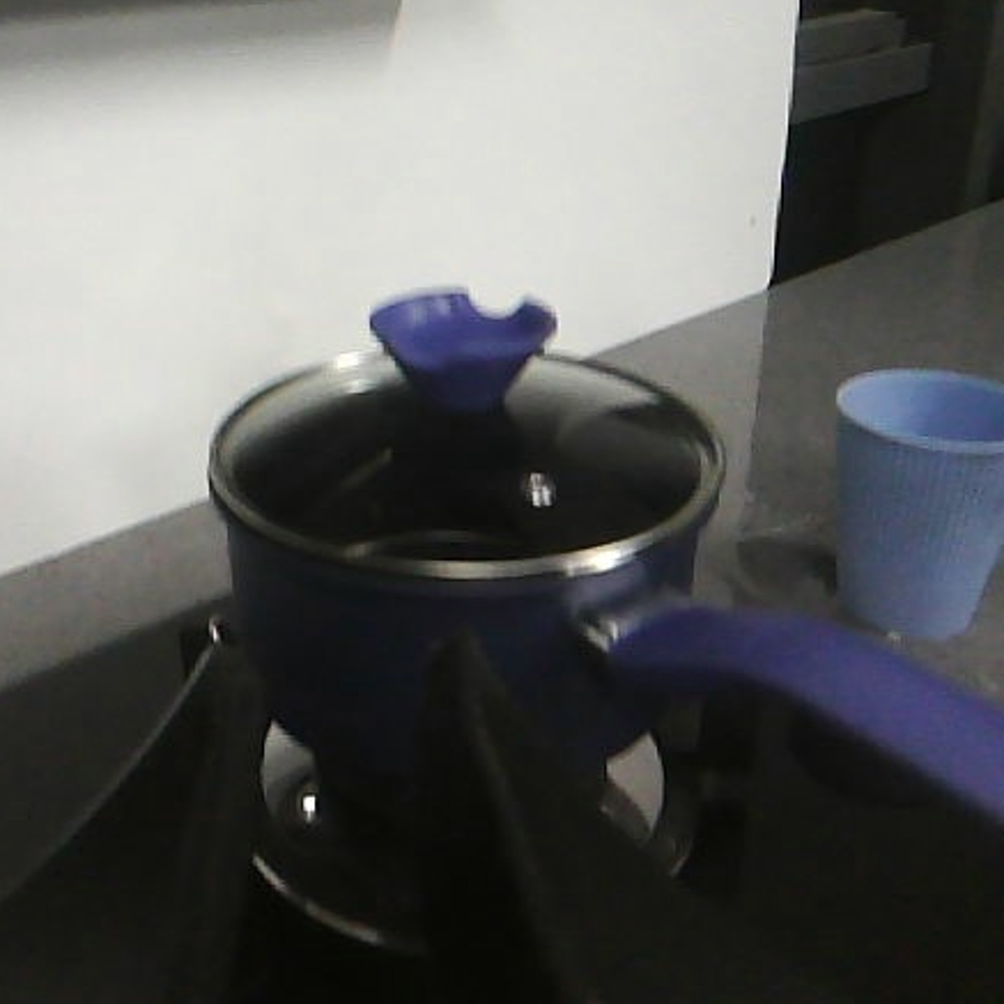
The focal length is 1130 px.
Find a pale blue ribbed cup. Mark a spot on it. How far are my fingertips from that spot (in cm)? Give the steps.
Where the fingertips would meet: pixel (337, 728), depth ≈ 11.6 cm
Pale blue ribbed cup: pixel (933, 446), depth ≈ 46.4 cm
Forward = object depth - fingertip depth = 46.4 - 11.6 = 34.8 cm
Right of the fingertips ≈ 24.1 cm
Down from the fingertips ≈ -1.7 cm
Straight-line distance = √(forward² + right² + down²) = √(34.8² + 24.1² + (-1.7)²) = 42.4 cm
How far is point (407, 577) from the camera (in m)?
0.311
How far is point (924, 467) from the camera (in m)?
0.471
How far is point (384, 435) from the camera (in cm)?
39.6
